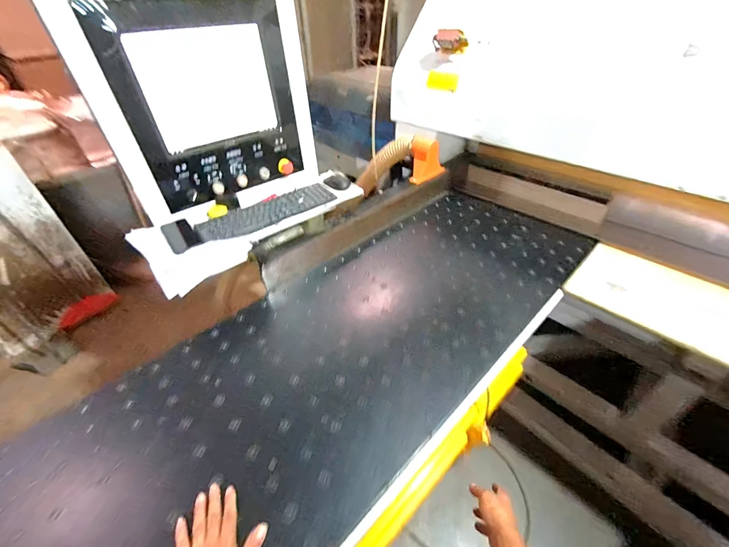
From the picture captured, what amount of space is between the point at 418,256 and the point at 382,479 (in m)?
0.658

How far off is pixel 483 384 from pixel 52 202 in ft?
8.202

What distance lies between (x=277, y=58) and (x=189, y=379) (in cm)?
92.4

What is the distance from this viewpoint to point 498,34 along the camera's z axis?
1054 millimetres

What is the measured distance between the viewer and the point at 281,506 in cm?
54.8

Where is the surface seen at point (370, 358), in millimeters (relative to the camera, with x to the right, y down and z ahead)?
(15, 205, 772)

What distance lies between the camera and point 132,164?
2.806 feet

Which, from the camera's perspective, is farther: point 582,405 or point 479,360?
point 582,405

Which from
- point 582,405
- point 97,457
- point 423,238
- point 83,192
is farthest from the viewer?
point 83,192

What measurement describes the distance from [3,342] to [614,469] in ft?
10.530

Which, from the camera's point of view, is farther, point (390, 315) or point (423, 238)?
point (423, 238)

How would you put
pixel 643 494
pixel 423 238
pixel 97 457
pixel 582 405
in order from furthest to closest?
pixel 582 405
pixel 643 494
pixel 423 238
pixel 97 457

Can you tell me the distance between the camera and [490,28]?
106.7cm

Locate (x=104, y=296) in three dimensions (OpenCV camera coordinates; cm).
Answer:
(-172.6, 15.4, 211.9)

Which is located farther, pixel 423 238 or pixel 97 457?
pixel 423 238

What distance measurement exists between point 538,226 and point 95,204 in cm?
252.2

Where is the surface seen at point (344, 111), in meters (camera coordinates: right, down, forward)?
(-0.109, -0.868, 1.717)

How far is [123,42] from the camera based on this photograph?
2.412 ft

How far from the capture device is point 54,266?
193.4cm

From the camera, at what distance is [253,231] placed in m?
0.923

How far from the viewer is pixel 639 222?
3.973 ft

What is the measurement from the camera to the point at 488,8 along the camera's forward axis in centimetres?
110.5

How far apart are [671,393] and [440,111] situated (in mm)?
1370
